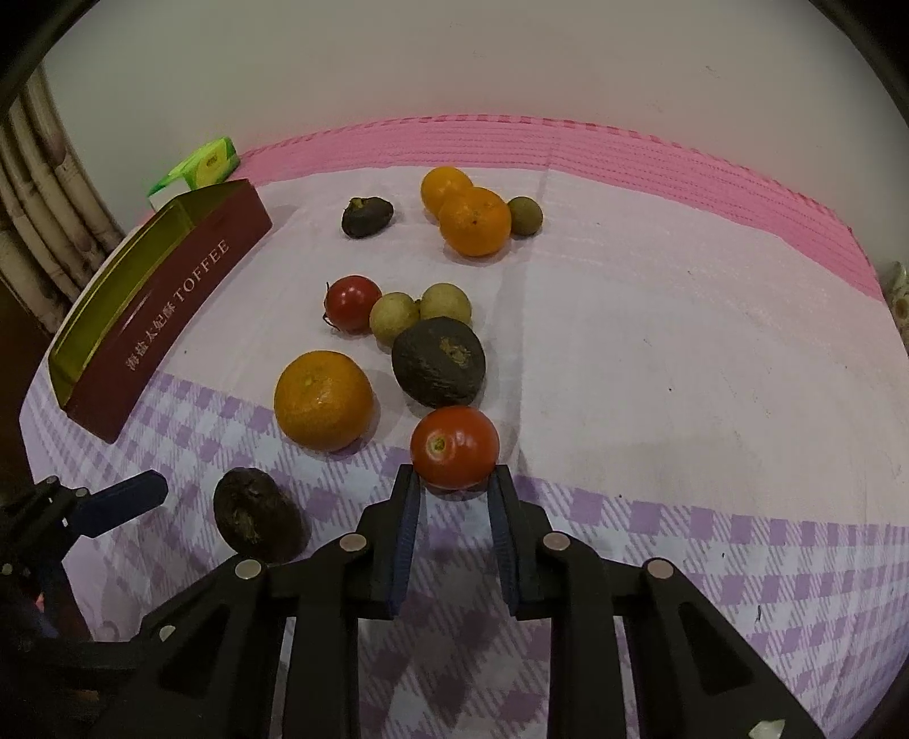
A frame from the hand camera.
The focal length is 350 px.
Moving the center of a region of interest from the red tomato at <455, 442> over to the dark fruit at <257, 519>, is the horizontal move to the left or right? Left.
To tow the dark fruit at <257, 519> toward the nearer side edge of the picture, do you pull it right? No.
